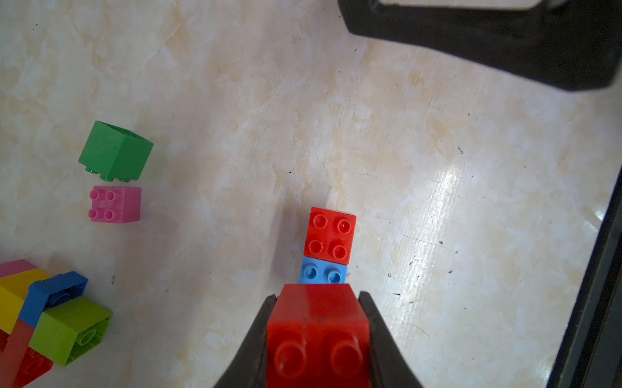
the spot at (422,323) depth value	200mm
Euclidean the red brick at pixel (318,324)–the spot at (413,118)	193mm
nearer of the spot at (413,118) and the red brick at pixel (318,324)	The red brick at pixel (318,324)
